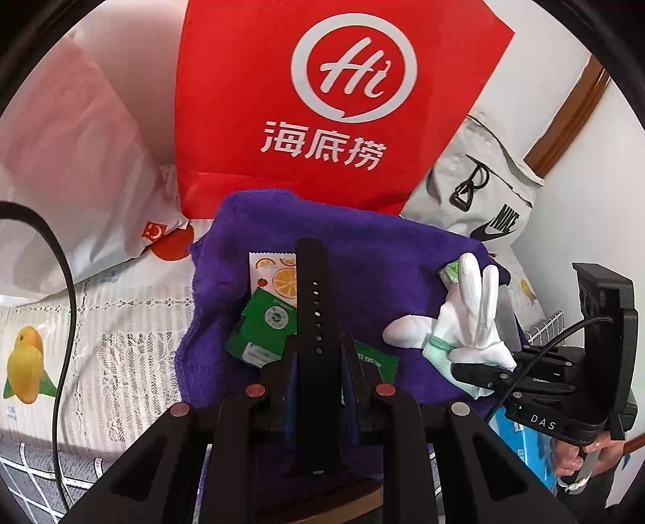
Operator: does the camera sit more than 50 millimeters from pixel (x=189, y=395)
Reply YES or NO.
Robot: YES
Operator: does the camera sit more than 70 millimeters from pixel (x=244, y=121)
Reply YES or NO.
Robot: YES
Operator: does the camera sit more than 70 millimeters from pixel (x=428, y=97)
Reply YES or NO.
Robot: YES
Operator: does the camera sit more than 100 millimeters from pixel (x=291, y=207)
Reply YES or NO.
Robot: YES
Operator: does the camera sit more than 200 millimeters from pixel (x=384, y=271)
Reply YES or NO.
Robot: YES
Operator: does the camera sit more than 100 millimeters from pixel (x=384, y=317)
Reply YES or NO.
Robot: YES
